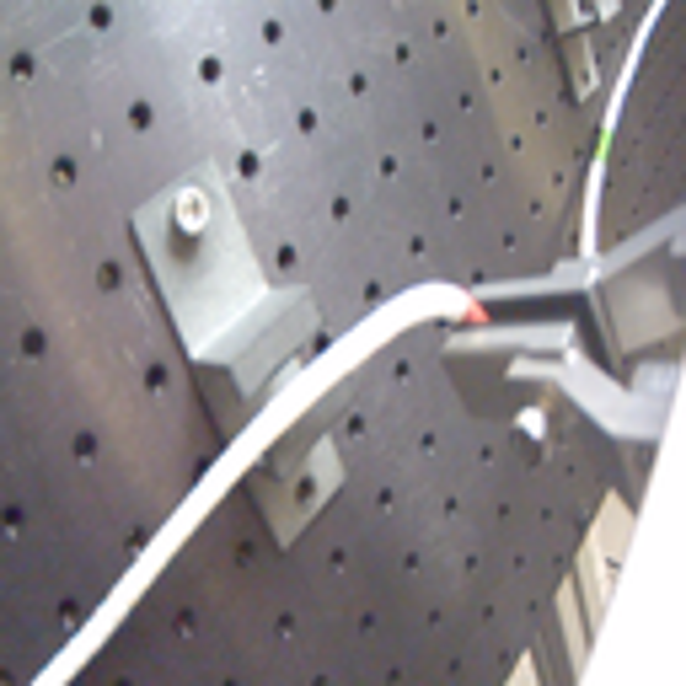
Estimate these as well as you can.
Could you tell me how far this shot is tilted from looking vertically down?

~36°.

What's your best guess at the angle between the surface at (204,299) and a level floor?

~1°.

